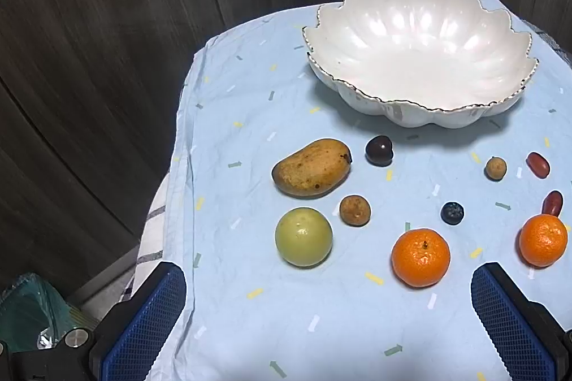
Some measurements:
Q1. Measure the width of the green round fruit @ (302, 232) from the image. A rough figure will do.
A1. Close to 45 mm.

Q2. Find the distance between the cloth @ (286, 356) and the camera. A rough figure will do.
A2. Estimated at 236 mm.

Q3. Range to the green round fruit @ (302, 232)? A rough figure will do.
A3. It's roughly 264 mm from the lens.

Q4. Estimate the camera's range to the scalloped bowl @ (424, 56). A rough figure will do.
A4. The camera is 447 mm from the scalloped bowl @ (424, 56).

